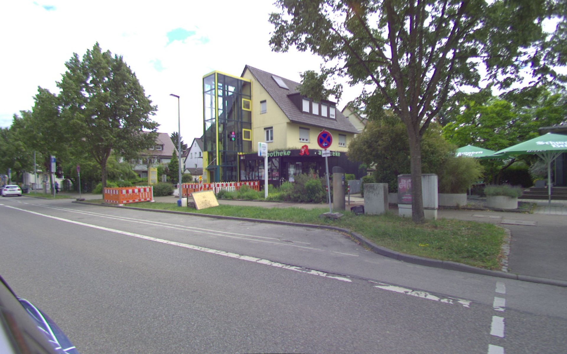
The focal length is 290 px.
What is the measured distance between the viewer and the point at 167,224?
10809mm

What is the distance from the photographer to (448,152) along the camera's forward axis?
12183mm

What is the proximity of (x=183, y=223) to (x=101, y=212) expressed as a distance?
7.26m

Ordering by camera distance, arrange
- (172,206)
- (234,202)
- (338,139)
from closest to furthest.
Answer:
(172,206), (234,202), (338,139)

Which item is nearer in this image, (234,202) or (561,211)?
(561,211)

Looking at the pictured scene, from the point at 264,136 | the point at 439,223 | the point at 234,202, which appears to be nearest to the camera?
the point at 439,223

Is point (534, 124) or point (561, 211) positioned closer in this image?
point (561, 211)

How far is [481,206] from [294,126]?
1682 centimetres

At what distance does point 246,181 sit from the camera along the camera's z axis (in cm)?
2644

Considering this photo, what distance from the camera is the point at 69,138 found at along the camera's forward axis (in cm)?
1936

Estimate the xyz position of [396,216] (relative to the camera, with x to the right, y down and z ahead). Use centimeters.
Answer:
(381, 127, 952)

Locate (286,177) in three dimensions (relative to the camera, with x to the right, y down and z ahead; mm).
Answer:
(636, 107, 23749)

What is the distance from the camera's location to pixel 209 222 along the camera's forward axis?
11.1 meters

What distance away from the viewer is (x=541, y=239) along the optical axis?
6.42m

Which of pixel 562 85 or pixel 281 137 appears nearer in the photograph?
pixel 562 85

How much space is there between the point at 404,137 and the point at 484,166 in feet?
10.4

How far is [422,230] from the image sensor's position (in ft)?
24.1

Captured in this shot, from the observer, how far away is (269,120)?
1049 inches

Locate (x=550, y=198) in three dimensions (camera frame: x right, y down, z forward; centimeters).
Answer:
(1365, 110, 1485)

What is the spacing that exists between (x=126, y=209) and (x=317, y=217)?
41.1 ft

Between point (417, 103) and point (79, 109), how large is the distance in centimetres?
2107

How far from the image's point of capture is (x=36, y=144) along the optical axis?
98.7 feet

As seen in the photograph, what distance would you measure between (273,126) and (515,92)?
19.5 m
